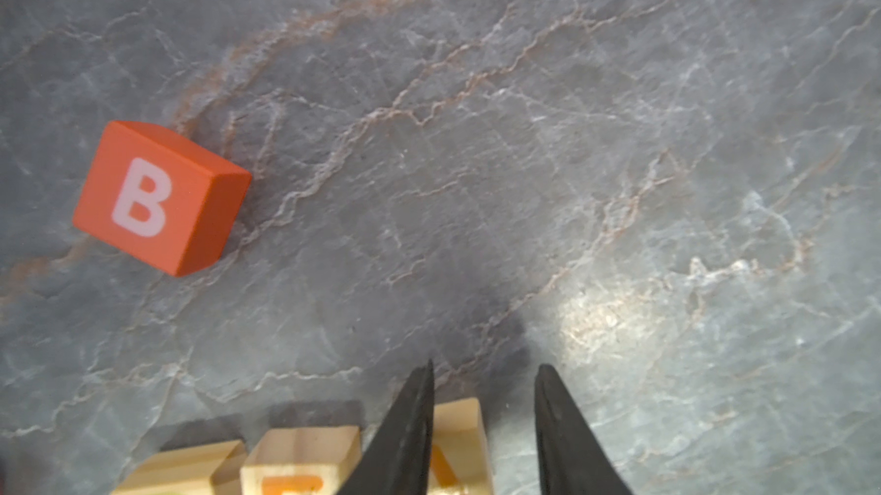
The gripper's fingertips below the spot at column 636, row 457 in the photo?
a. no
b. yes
a
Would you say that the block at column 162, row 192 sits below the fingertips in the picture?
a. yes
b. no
b
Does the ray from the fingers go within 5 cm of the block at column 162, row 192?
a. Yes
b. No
b
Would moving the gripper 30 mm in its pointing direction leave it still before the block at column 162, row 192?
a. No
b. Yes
a
